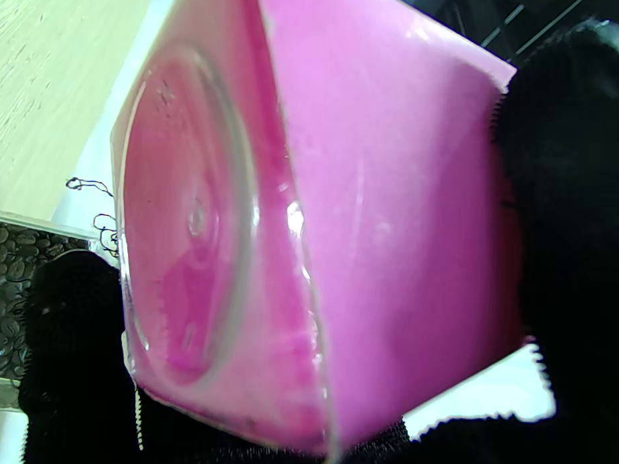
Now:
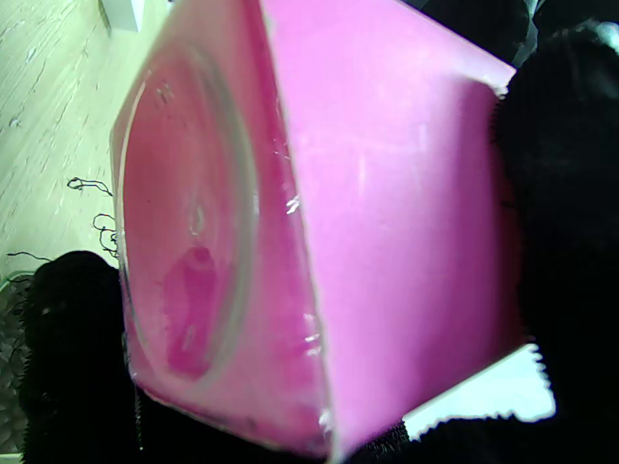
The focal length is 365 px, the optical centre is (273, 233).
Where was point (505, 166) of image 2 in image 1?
on the gripper
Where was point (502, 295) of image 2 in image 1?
on the gripper
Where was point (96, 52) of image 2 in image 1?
out of view
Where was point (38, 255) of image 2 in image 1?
out of view
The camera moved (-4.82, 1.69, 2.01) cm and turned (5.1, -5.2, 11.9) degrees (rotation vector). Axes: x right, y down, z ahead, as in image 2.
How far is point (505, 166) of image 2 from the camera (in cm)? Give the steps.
Same point in image 1: it moves with the camera, so can't triangulate
Depth ≈ 6.8 cm
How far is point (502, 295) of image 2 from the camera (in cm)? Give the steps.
Same point in image 1: it moves with the camera, so can't triangulate
Depth ≈ 6.9 cm
